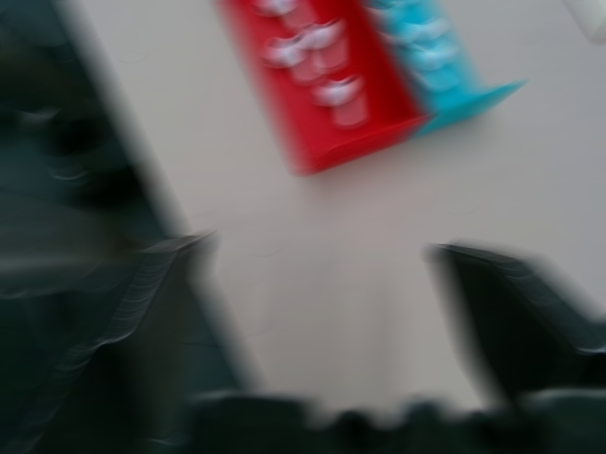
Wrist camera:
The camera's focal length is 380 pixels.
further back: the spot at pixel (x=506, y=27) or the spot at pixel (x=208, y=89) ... the spot at pixel (x=506, y=27)
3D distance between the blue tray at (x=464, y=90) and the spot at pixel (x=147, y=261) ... 25.6 cm
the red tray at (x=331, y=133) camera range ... 22.8 cm
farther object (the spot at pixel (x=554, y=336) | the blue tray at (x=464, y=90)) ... the blue tray at (x=464, y=90)
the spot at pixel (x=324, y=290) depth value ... 20.5 cm
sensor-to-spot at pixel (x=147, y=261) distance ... 7.4 cm
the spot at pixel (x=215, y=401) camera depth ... 4.8 cm
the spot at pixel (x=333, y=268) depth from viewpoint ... 21.0 cm
